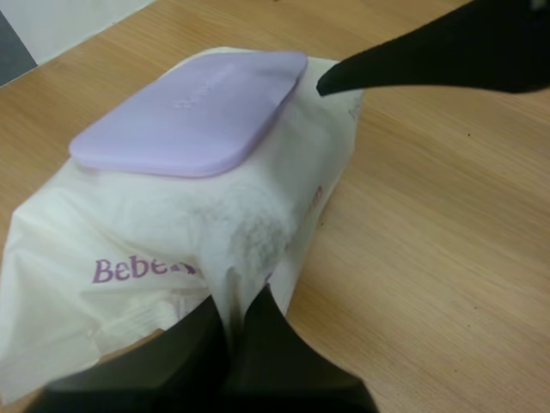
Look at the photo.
Q1. From where this photo was taken, how far away is the surface at <345, 202>?
(A) 23.7cm
(B) 39.4cm
(C) 65.6cm
A1. A

Q2. From where this photo was taken, how far away is the surface at <521, 151>?
(A) 52.4cm
(B) 27.4cm
A2. B

Q3. From where this photo was taken, how far away is the surface at <459, 71>?
(A) 20.7cm
(B) 9.7cm
A3. B

